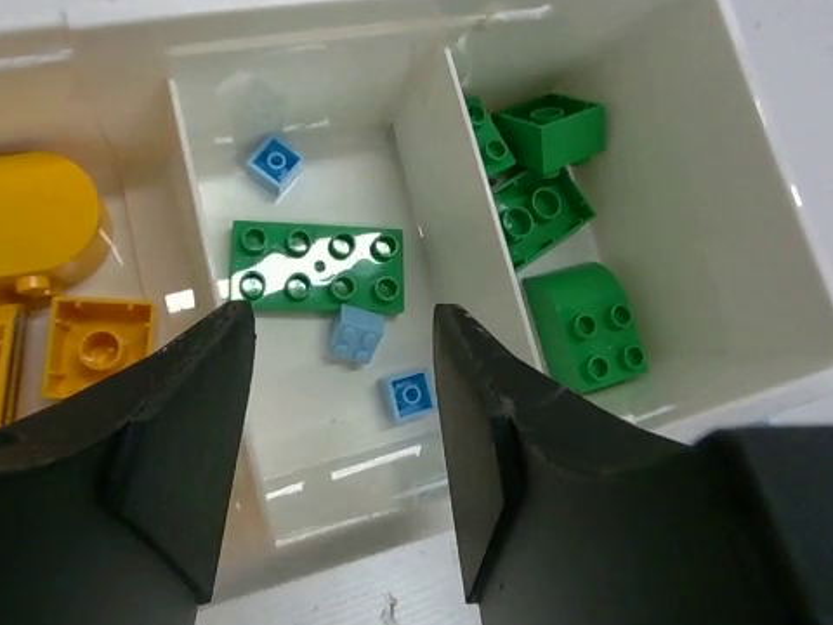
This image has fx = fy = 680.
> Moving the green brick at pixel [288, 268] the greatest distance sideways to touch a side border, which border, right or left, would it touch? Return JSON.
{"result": "right"}
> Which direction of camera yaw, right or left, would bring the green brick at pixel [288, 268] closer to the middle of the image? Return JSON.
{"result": "left"}
